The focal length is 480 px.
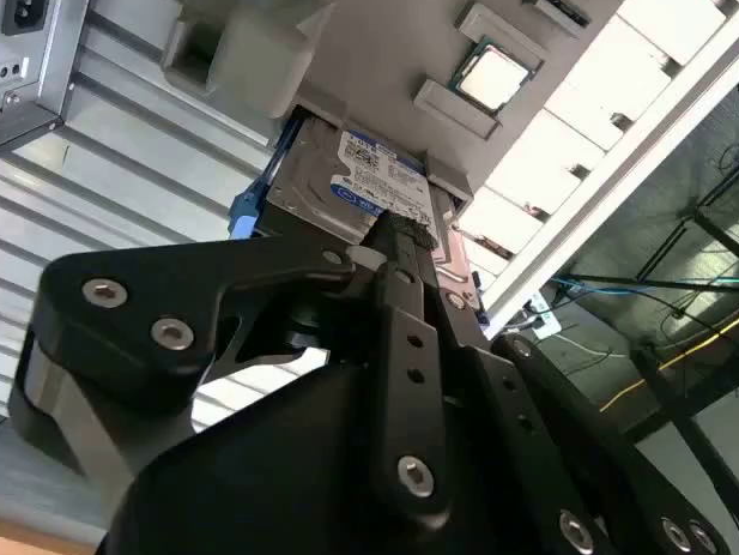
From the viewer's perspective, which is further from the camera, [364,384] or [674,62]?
[674,62]

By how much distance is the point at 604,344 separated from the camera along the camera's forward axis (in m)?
1.44

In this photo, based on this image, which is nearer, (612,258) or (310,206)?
(310,206)

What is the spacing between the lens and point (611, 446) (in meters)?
0.09

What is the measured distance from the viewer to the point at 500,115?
300 mm

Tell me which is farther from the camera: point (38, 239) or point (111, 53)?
point (38, 239)

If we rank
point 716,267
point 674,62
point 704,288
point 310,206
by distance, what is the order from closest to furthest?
point 310,206, point 674,62, point 704,288, point 716,267

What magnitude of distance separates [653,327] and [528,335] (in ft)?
1.20

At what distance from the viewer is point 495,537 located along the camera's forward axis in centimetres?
7.0

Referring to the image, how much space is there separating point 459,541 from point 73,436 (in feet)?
0.19

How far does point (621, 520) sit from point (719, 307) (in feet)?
5.26

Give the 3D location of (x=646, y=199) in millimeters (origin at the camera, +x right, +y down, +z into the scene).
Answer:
(709, -200, 1210)

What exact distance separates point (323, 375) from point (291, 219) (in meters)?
0.11

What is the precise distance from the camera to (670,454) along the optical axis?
1460 mm

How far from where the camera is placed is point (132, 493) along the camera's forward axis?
55mm

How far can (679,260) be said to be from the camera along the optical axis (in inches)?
51.00

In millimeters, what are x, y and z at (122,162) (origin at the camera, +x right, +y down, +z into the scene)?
(-175, -82, 333)

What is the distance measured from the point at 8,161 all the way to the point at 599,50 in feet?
1.33

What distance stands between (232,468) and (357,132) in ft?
0.83

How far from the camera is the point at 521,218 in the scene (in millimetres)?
353

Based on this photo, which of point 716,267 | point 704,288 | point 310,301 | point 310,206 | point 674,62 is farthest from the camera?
point 716,267

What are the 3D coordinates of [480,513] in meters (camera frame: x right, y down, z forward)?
(0.017, 0.036, 0.073)

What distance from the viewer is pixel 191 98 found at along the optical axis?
308 mm
